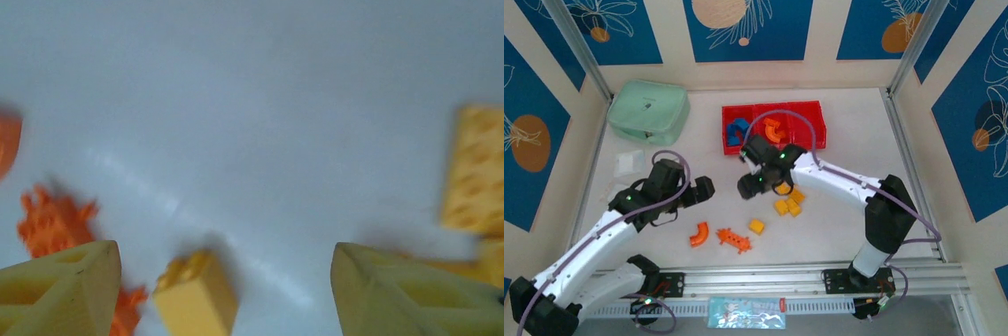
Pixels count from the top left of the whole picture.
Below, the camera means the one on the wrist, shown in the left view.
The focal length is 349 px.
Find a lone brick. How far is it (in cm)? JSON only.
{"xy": [197, 305], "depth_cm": 18.4}
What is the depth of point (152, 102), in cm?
20.9
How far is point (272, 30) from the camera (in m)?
0.191
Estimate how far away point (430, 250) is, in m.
0.188
